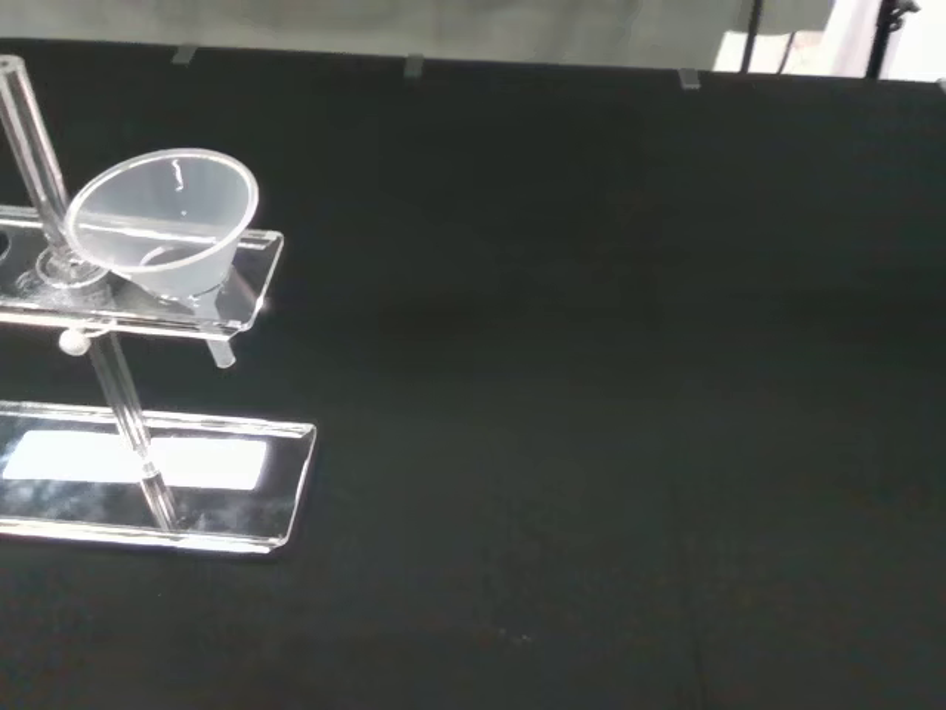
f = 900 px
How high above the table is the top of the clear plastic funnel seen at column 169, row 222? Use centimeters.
22 centimeters.
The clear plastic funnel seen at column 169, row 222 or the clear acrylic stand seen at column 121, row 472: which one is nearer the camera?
The clear plastic funnel.
